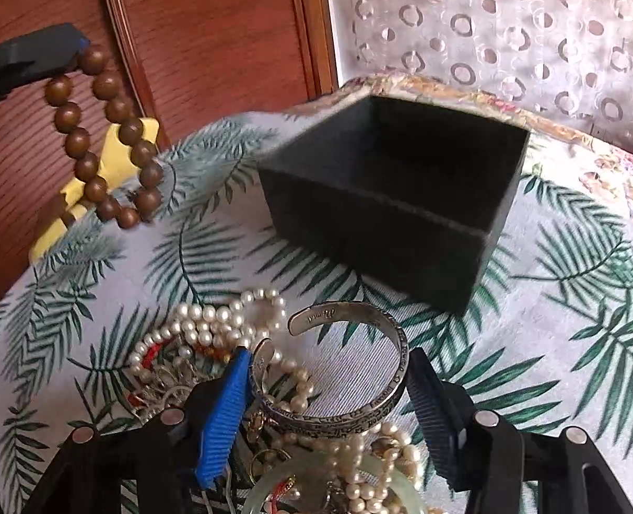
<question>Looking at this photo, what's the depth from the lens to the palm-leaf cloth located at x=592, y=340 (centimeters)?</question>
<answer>approx. 12.2 cm</answer>
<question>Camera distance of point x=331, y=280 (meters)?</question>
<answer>approx. 0.183 m</answer>
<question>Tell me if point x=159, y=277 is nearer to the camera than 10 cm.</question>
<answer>nope</answer>
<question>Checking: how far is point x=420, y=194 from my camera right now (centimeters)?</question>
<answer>approx. 21.3 cm</answer>
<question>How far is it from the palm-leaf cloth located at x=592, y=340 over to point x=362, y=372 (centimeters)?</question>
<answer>approx. 13.0 cm</answer>
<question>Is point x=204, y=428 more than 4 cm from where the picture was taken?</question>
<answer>yep</answer>
